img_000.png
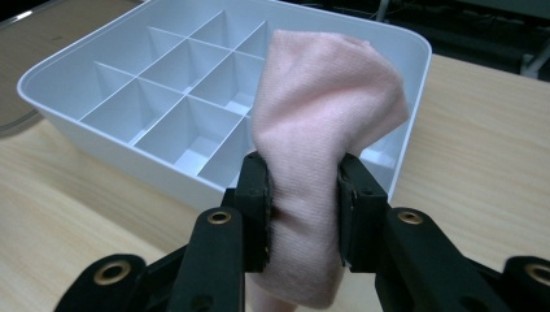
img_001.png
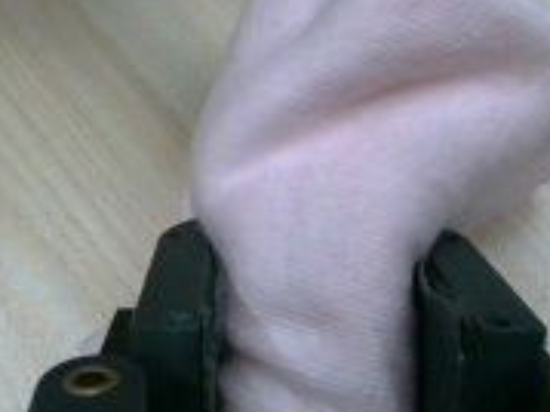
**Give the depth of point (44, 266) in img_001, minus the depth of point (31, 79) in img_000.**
-12.4 centimeters

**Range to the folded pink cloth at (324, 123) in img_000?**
8.5 centimeters

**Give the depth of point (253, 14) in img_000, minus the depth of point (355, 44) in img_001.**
27.4 centimeters

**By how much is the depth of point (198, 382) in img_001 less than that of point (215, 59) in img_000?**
25.2 centimeters

